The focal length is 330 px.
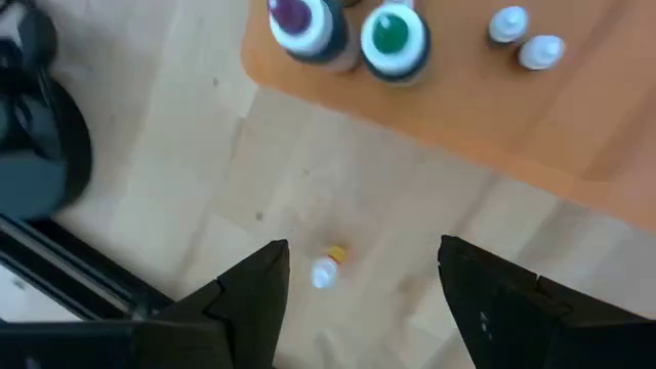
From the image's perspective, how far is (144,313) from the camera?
331mm

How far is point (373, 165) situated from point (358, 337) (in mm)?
164

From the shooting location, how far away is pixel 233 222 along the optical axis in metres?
0.306

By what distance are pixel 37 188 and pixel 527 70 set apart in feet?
1.427

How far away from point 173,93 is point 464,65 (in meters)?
0.235

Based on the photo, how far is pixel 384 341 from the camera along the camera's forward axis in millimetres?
300

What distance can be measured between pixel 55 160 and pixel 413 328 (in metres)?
0.358

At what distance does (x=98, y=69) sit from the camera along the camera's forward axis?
299 mm

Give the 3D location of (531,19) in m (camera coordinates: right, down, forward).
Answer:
(0.126, -0.105, 0.206)

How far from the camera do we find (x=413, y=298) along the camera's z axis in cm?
27.9

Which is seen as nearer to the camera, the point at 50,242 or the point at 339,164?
the point at 339,164

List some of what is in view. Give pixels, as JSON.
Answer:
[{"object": "yellow band", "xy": [337, 252]}]

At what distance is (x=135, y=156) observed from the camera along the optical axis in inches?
12.39

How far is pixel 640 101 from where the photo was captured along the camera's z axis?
203mm

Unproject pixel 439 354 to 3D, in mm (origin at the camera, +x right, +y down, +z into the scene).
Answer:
(95, 146, 289)

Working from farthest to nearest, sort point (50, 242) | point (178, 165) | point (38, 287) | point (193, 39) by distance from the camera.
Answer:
point (38, 287) > point (50, 242) > point (178, 165) > point (193, 39)

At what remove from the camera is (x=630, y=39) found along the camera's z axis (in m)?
0.196

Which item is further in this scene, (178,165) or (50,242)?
(50,242)
